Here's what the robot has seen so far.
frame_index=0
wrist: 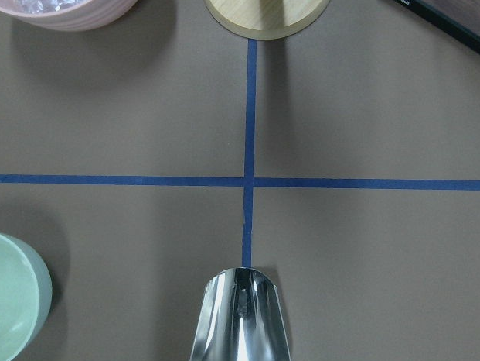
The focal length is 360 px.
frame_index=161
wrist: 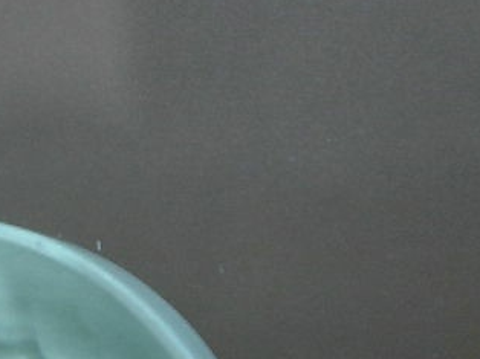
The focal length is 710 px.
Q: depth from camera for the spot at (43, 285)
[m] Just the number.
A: 0.190
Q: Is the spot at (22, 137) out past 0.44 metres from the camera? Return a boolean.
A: false
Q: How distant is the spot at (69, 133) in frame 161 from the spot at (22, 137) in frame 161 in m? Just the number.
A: 0.015
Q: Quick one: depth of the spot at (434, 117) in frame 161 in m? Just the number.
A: 0.201
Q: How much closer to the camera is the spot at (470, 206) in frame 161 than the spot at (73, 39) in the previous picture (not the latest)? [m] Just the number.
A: 0.217
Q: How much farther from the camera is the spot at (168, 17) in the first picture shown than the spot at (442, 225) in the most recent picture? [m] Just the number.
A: 0.206
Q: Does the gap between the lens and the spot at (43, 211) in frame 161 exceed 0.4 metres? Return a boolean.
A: false
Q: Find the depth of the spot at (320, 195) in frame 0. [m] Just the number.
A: 0.373
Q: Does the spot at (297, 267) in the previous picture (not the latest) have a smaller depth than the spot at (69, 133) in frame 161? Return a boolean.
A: false
